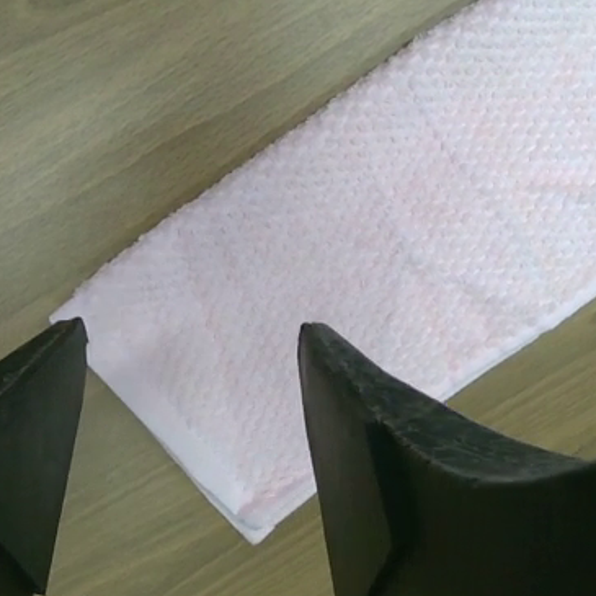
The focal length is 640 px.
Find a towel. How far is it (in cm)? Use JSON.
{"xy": [544, 141], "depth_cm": 24.1}
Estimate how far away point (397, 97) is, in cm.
23.4
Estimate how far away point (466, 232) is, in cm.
24.3
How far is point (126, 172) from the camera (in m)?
0.234
